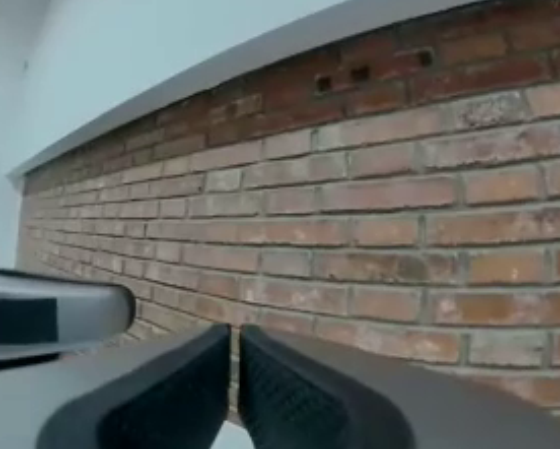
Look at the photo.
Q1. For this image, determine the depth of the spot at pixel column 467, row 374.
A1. 0.426 m

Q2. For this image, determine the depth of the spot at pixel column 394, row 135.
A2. 0.512 m

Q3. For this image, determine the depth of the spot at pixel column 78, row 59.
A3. 1.037 m

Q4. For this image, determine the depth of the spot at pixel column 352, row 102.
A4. 0.555 m

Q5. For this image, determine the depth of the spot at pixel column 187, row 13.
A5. 0.628 m

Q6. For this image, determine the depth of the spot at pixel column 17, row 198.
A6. 1.810 m

